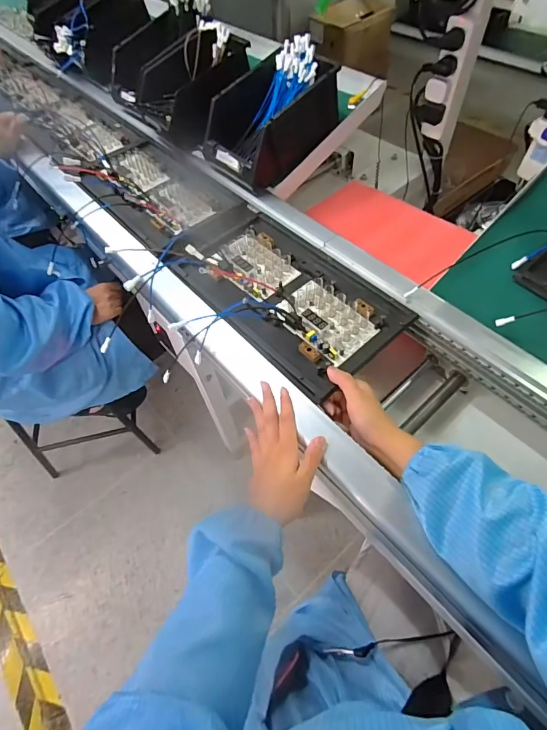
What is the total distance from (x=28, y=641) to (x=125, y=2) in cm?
165.0

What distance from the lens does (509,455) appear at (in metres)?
0.578

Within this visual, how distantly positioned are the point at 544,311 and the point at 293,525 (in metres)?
0.828

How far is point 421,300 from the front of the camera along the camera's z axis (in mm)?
561

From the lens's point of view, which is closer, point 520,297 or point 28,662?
point 520,297

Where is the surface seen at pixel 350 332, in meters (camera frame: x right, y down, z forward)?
(0.108, -0.046, 0.546)

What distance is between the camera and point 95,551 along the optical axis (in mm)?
1122

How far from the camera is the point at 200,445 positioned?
1307 millimetres

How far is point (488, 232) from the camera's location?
58.4cm

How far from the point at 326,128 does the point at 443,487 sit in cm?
68.5

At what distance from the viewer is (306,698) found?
46.7 centimetres

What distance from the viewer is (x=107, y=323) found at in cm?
86.0

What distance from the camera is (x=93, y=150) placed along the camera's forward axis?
84.5 cm

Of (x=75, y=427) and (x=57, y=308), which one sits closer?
(x=57, y=308)

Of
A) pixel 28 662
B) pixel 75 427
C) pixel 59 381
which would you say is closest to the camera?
pixel 59 381

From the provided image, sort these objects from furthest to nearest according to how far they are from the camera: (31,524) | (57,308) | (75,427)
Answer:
(75,427) → (31,524) → (57,308)

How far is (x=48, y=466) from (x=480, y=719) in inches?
51.31

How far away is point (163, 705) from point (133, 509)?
93.5 cm

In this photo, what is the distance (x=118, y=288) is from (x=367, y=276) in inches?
21.71

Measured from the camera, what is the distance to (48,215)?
110.0cm

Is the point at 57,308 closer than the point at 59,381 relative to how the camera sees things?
Yes

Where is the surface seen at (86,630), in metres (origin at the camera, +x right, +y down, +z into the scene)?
(-0.485, 0.688, 1.025)

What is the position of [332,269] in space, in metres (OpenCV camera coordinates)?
(0.094, -0.153, 0.616)
